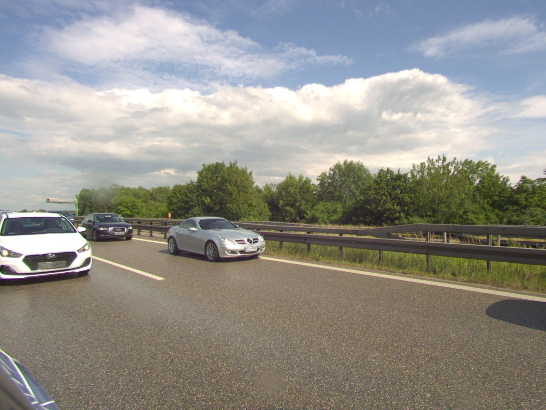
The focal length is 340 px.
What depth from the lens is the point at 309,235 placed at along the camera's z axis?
10624mm

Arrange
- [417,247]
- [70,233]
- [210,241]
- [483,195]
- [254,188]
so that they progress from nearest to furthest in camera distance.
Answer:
[417,247], [70,233], [210,241], [483,195], [254,188]

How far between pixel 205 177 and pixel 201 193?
11.3 feet

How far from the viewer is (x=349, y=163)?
46.8 meters

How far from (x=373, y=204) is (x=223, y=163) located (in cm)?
3952

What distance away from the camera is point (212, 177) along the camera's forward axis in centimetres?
6742

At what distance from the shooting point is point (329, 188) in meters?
46.4

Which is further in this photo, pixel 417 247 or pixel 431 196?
pixel 431 196

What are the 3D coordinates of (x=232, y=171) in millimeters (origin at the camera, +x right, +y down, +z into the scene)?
(-6851, -5716, 59243)

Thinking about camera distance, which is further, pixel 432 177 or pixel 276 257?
pixel 432 177

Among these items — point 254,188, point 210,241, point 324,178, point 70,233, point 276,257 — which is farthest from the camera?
point 254,188

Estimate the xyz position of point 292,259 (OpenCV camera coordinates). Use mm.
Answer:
(612, 1622, 10389)

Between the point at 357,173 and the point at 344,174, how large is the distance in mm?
2033

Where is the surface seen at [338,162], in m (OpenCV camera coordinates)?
(9.08, -5.67, 46.72)

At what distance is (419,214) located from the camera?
35402 mm

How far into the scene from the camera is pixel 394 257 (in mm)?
8945

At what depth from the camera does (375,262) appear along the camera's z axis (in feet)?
29.9

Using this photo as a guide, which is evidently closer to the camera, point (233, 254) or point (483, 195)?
point (233, 254)

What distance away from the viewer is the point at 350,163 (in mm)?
45349

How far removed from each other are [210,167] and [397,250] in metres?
62.5

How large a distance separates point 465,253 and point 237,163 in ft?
183

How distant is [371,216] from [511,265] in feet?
105

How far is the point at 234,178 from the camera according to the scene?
59061 mm
